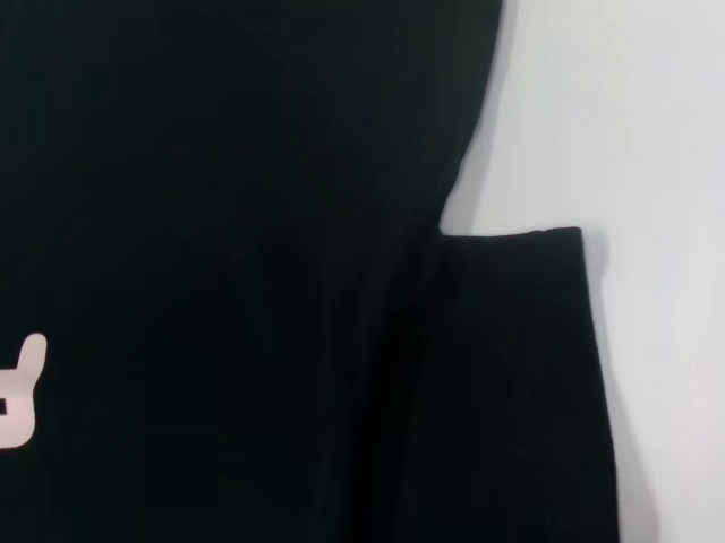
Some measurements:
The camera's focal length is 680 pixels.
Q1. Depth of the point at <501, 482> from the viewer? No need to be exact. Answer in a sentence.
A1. The camera is 21 cm from the point at <501, 482>.

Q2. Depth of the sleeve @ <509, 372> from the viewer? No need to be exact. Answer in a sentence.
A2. The camera is 22 cm from the sleeve @ <509, 372>.

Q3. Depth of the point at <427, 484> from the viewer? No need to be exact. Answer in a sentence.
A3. The camera is 21 cm from the point at <427, 484>.

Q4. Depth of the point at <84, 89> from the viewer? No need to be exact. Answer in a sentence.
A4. The camera is 34 cm from the point at <84, 89>.

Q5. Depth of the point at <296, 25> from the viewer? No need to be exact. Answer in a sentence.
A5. The camera is 31 cm from the point at <296, 25>.

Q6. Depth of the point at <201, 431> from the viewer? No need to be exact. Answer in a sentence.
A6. The camera is 25 cm from the point at <201, 431>.

